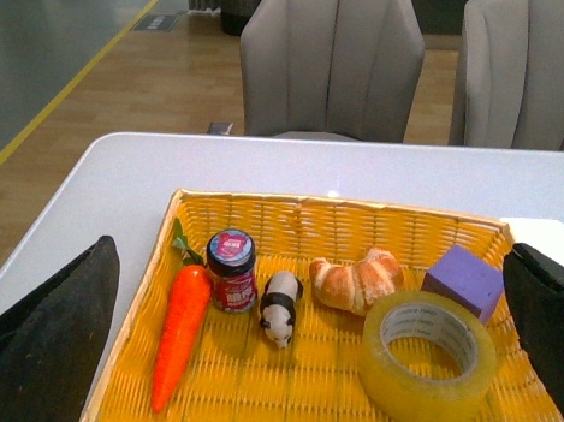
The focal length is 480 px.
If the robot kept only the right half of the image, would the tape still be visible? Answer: yes
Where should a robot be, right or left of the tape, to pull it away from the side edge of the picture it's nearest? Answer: left
